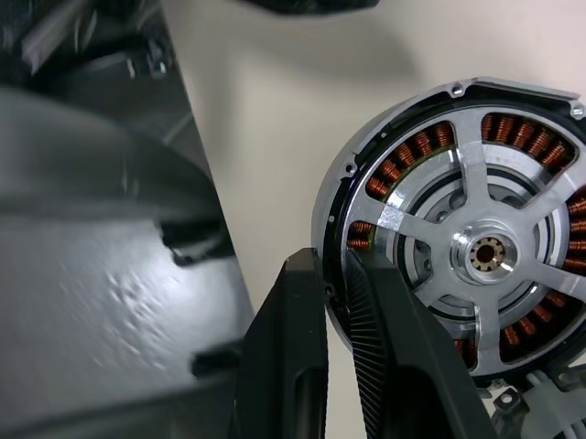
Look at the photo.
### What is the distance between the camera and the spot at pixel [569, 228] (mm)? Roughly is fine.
92

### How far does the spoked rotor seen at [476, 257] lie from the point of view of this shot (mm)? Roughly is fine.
88

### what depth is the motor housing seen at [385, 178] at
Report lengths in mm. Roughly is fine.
93

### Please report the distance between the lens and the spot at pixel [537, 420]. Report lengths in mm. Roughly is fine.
85

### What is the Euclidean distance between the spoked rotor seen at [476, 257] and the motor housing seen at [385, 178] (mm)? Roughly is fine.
29

